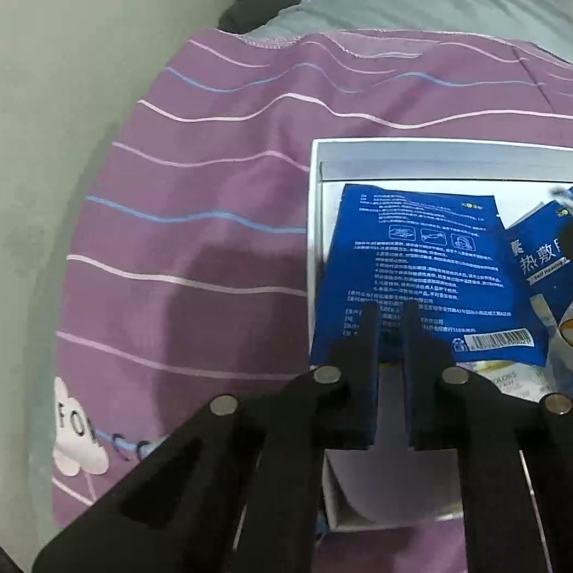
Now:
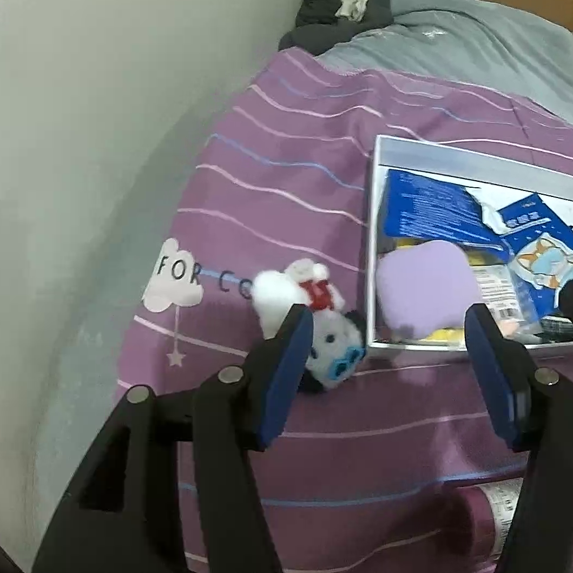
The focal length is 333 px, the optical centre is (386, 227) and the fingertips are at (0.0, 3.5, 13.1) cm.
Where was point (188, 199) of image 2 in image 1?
[62, 315]
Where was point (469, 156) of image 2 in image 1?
[467, 147]
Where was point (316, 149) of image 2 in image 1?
[229, 179]
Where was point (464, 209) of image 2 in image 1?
[469, 239]
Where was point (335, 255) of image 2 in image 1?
[268, 368]
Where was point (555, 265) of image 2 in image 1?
out of view
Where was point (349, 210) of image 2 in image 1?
[283, 278]
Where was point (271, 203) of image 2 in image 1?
[162, 301]
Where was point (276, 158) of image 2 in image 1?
[171, 212]
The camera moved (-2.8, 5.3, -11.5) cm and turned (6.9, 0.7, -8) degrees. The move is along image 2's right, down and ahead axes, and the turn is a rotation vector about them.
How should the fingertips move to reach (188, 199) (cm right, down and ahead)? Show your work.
Same point in image 1: (62, 315)
Lens distortion: too large to triangulate
Depth by eye ~ 21.2 cm
Right of the camera ~ -14.5 cm
Down from the camera ~ -2.0 cm
From the fingertips = (right, down, depth) - fingertips = (-14.5, -2.0, 21.2) - (0.0, 3.5, 13.1) = (-14.5, -5.5, 8.1) cm
Between the fingers? no
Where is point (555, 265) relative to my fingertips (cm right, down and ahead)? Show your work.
Same point in image 1: out of view, so can't triangulate
Depth by eye ~ 23.1 cm
Right of the camera ~ 13.0 cm
Down from the camera ~ 2.9 cm
From the fingertips = (right, down, depth) - fingertips = (13.0, 2.9, 23.1) - (0.0, 3.5, 13.1) = (13.0, -0.6, 10.0) cm
Between the fingers? no
